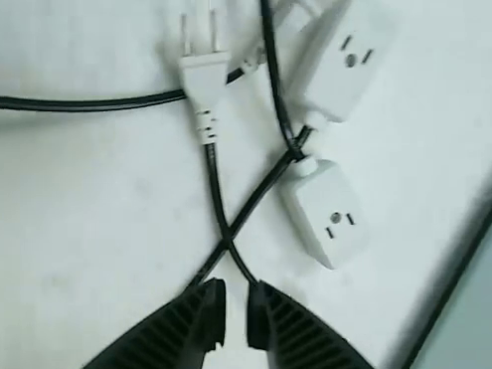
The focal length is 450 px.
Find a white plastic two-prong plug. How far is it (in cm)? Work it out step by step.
Pixel: (204, 69)
Edge pixels: (181, 75), (227, 77)
Span in pixels = √((227 - 181)² + (77 - 75)²) = 46 px
Real span ≈ 2.0 cm
Distance from the camera = focal length × real span / span in pixels = 450 × 2.0 / 46 = 19.6 cm
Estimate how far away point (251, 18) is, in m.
0.207
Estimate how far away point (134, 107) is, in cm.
19.9
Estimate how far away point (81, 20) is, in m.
0.188
